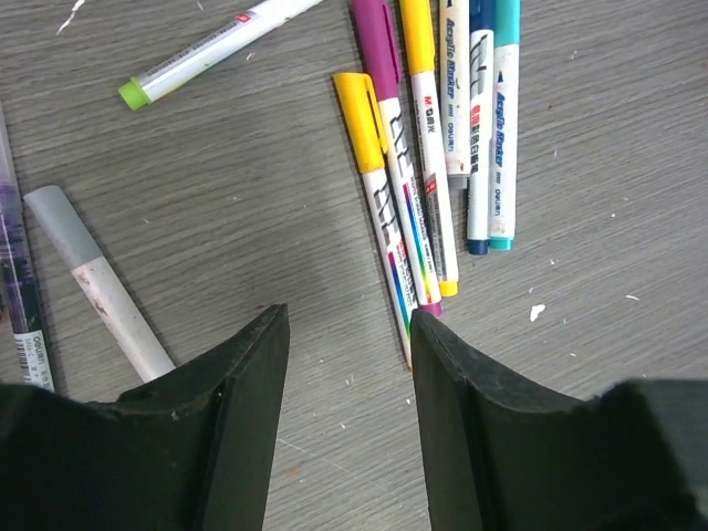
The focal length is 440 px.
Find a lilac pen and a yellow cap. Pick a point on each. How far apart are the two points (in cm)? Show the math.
Lilac pen: at (377, 33), depth ≈ 17.5 cm
Yellow cap: at (418, 35), depth ≈ 18.0 cm
Difference in the image plane ≈ 1.8 cm
Depth difference = 18.0 − 17.5 = 0.5 cm
Straight-line distance = √(difference in the image plane² + depth difference²) = √(1.8² + 0.5²) = 1.9 cm
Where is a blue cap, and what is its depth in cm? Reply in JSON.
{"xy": [478, 248], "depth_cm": 20.4}
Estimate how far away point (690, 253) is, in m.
0.25
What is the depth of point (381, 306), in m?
0.20
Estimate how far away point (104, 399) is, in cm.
17.7
